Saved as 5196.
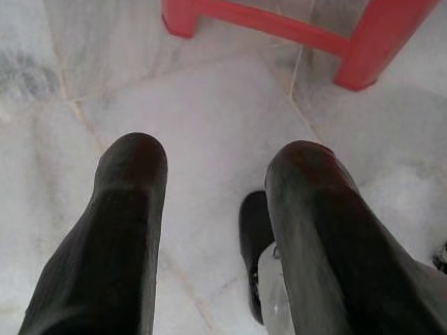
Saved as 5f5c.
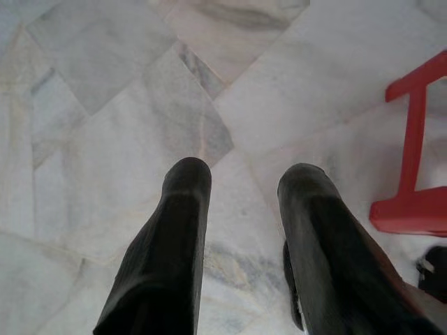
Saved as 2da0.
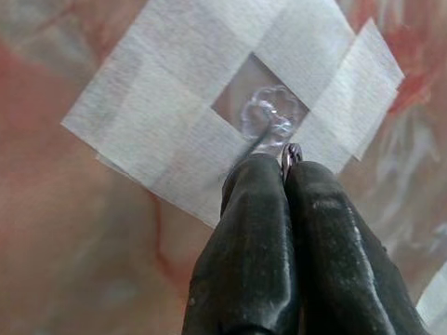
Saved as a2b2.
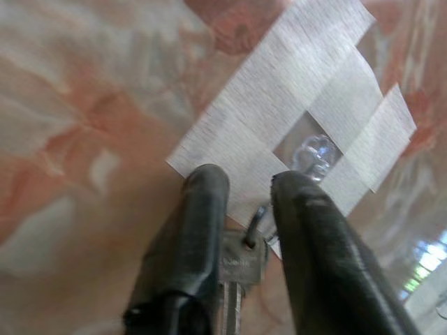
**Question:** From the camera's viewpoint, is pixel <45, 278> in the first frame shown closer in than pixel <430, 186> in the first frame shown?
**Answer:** yes

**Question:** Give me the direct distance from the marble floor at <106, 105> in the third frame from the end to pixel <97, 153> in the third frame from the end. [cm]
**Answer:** 13.2 cm

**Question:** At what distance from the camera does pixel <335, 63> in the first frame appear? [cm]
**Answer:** 64.9 cm

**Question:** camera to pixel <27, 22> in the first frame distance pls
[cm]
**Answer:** 66.3 cm

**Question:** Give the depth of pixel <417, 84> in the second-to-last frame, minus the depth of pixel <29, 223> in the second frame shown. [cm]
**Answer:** -58.2 cm

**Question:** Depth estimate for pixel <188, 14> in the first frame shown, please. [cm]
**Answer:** 56.1 cm

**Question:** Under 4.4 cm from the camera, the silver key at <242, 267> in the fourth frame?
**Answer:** no

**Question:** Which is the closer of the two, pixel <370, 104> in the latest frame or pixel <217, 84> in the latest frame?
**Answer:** pixel <217, 84> in the latest frame

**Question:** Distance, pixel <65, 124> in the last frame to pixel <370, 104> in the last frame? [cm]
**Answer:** 13.2 cm

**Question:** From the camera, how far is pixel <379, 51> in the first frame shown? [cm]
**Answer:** 50.7 cm

